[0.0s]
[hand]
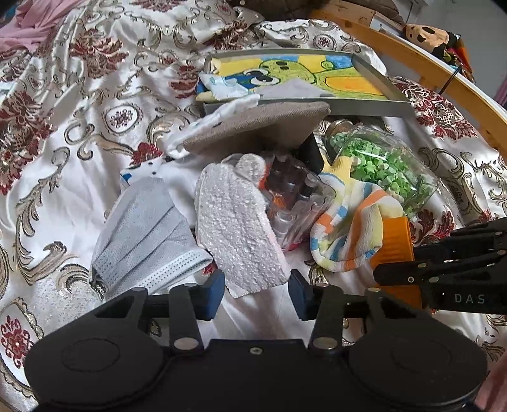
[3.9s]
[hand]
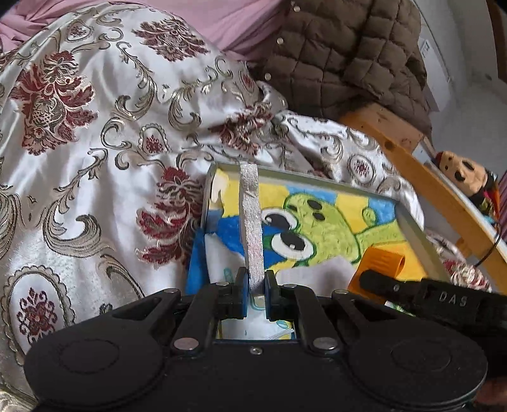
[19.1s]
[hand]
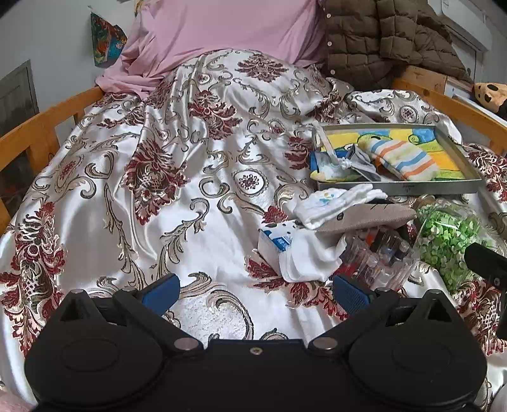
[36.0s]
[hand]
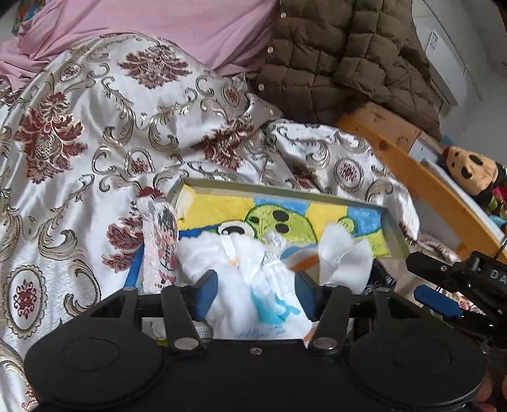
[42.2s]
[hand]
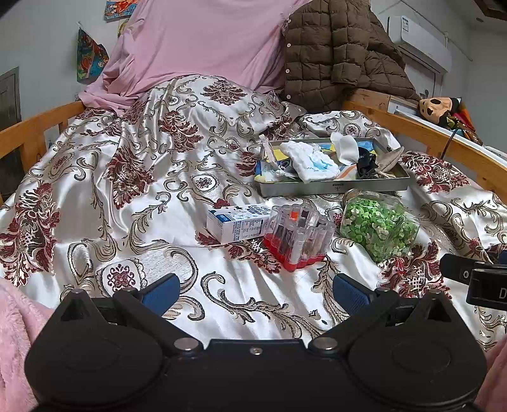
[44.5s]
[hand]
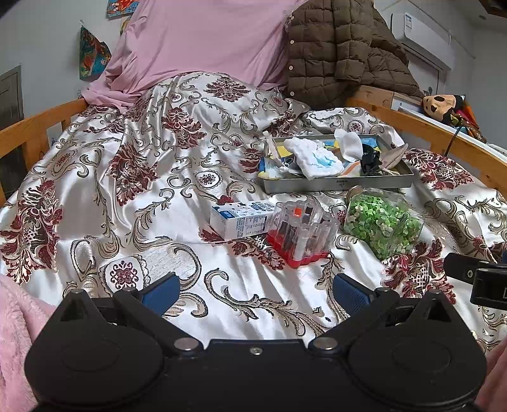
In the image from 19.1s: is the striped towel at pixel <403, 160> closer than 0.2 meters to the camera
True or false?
False.
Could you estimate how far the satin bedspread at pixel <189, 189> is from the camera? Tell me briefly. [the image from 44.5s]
Depth: 0.438 meters.
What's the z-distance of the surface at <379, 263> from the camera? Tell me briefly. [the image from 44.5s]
Its depth is about 0.338 meters.
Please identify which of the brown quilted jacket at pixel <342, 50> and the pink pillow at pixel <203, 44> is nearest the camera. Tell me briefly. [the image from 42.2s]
The brown quilted jacket, by the look of it.
